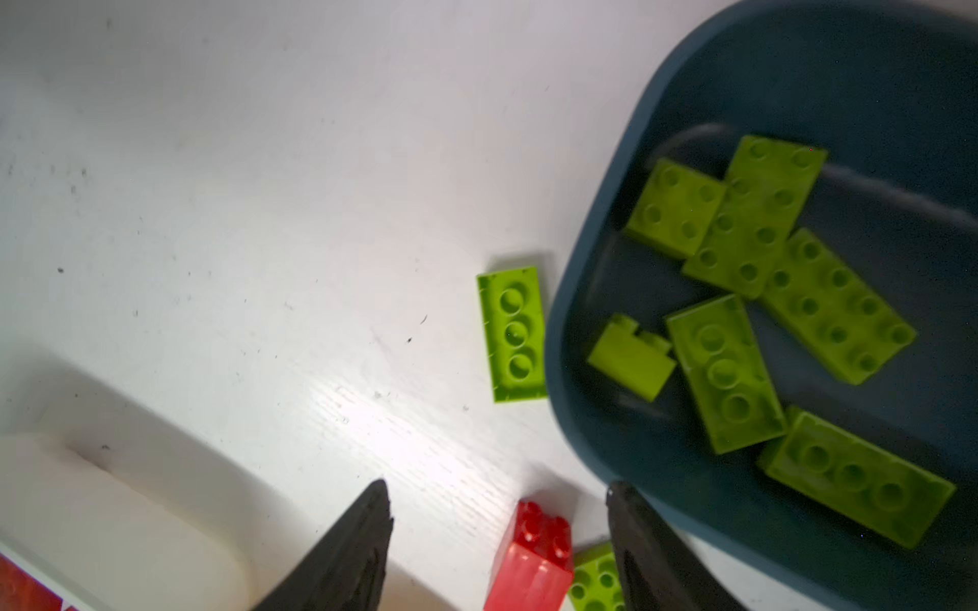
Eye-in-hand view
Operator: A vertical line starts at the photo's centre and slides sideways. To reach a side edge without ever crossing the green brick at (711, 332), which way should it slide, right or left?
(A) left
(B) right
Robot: A
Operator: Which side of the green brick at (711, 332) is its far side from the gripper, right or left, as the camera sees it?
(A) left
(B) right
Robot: B
